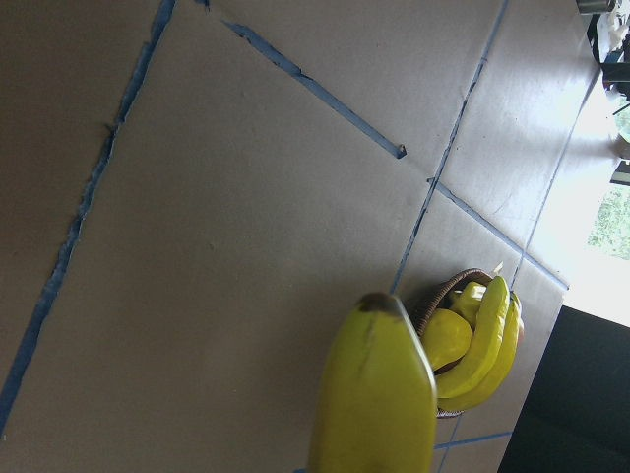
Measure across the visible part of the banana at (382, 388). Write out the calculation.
Real span: about 3.3 cm
Edge pixels: (321, 380), (436, 395)
Span in the image = sqrt((436 - 321)^2 + (395 - 380)^2) = 116 px
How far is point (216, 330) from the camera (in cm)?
40.5
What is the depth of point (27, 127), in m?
0.266
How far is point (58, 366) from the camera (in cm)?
31.5
